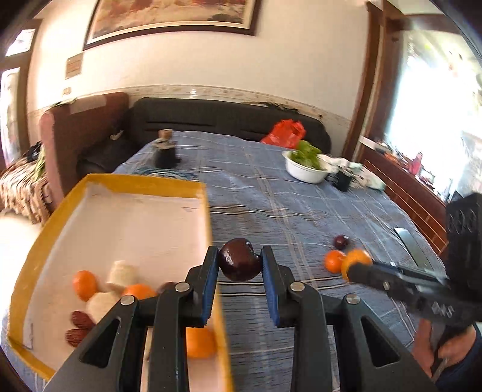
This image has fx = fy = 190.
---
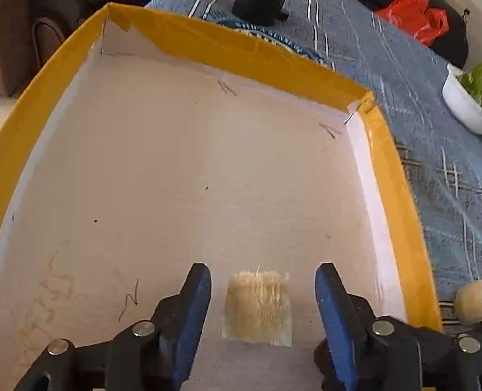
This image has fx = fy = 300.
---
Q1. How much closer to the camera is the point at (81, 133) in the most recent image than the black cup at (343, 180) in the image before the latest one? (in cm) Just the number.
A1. 34.3

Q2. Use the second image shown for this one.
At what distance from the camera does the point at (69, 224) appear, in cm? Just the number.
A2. 13.4

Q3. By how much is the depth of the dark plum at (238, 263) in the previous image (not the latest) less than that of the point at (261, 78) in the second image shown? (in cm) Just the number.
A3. 12.5

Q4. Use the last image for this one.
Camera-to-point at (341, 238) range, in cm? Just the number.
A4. 19.0

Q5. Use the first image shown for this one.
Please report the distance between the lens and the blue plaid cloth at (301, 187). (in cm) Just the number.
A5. 46.8

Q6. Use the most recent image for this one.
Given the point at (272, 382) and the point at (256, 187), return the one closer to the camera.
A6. point at (272, 382)

